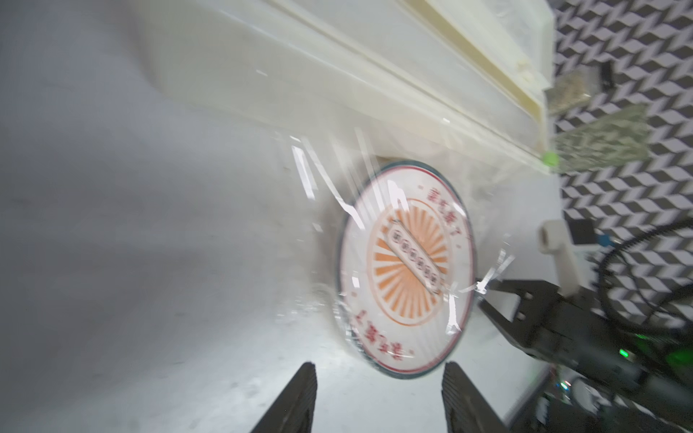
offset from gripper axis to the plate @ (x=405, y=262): right: 0.046 meters / down: 0.045 meters
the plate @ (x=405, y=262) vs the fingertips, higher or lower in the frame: higher
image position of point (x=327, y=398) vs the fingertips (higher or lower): lower
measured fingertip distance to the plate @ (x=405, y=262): 0.141 meters
